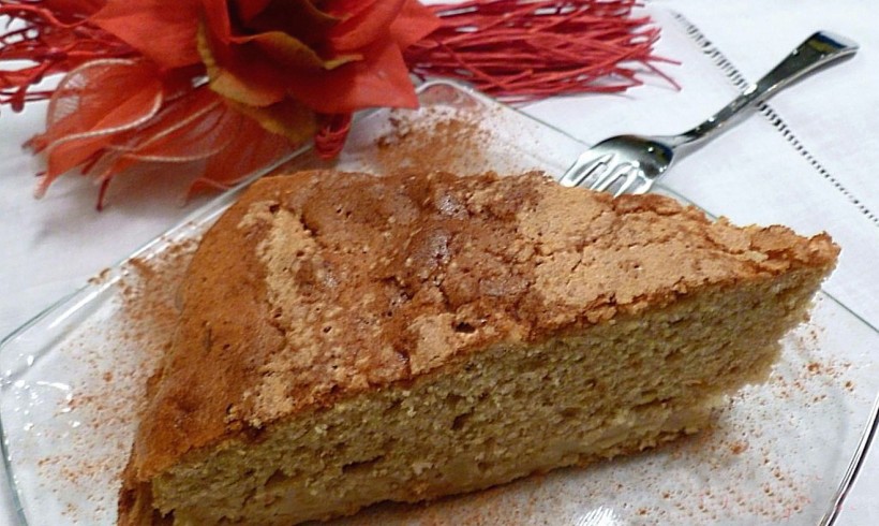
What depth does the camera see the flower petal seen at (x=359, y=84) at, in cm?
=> About 32.8 cm
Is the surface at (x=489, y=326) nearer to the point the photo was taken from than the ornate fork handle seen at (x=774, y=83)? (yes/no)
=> Yes
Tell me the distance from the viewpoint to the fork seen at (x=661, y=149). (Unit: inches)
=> About 13.2 in
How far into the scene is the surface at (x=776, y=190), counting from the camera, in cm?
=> About 33.5 cm
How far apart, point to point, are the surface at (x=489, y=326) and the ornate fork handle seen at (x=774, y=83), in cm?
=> About 14.3 cm
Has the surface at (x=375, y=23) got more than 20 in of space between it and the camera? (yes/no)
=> No
